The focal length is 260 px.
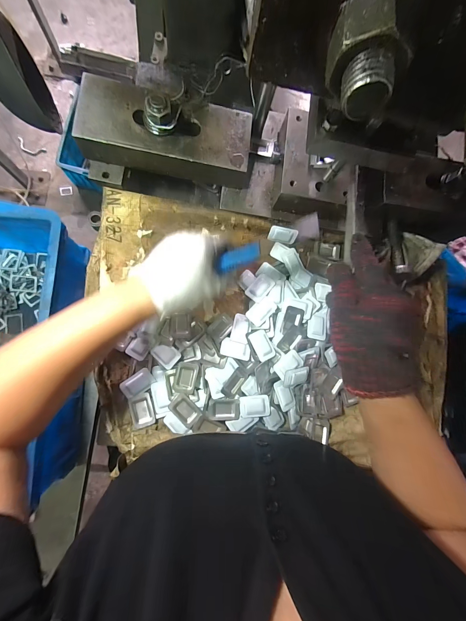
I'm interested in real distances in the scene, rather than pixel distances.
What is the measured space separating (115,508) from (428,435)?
0.308 m

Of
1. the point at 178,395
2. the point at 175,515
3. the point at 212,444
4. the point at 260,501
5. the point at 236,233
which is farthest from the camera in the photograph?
the point at 236,233

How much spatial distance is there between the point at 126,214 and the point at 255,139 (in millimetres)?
209

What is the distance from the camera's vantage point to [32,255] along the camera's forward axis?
572 millimetres

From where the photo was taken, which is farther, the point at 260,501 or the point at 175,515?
the point at 260,501

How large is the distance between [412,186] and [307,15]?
1.054 feet

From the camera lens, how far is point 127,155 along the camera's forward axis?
31.6 centimetres

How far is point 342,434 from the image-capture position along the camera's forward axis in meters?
0.368

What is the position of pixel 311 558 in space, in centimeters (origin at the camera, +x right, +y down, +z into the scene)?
(5.4, 17.2, 17.8)

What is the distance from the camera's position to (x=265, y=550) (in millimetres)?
181

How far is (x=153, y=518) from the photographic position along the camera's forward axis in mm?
188

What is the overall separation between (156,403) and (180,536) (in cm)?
17.0

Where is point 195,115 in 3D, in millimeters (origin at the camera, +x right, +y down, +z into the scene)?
(-46, -237, 314)

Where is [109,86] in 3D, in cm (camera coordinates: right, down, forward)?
(-14.2, -25.8, 29.7)

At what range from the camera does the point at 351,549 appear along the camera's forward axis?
18.2 cm

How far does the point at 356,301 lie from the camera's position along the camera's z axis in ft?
0.883

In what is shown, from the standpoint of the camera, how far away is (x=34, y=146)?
1.133 meters

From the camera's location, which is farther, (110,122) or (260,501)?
(110,122)

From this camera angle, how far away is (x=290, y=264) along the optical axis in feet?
1.218

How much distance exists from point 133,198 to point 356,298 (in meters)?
0.300

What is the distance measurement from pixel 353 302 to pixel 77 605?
0.304 meters

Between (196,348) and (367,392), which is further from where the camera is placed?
(196,348)

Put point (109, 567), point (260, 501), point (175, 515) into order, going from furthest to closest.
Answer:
point (260, 501) → point (175, 515) → point (109, 567)
